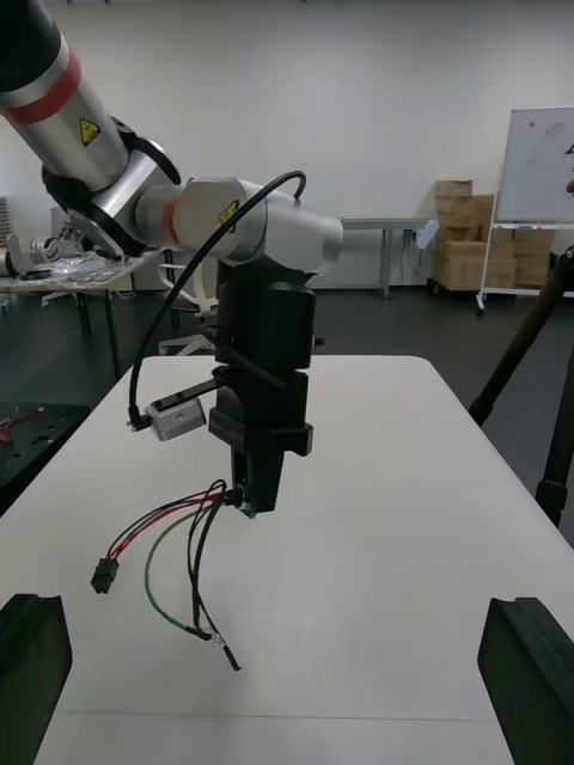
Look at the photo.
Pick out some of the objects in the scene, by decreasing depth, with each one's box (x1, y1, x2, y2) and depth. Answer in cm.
1. grey metal table: [341, 218, 430, 299]; 504.3 cm
2. cardboard box: [436, 226, 480, 241]; 497.6 cm
3. cardboard box: [436, 196, 475, 214]; 486.2 cm
4. cardboard box: [439, 212, 481, 228]; 483.0 cm
5. cardboard box: [435, 180, 472, 197]; 482.1 cm
6. cardboard box: [433, 252, 517, 292]; 477.9 cm
7. cardboard box: [478, 212, 491, 241]; 475.3 cm
8. cardboard box: [472, 195, 494, 214]; 472.3 cm
9. cardboard box: [438, 240, 514, 264]; 470.0 cm
10. cardboard box: [517, 256, 550, 287]; 469.8 cm
11. cardboard box: [514, 231, 556, 257]; 460.5 cm
12. whiteboard: [496, 108, 574, 222]; 414.0 cm

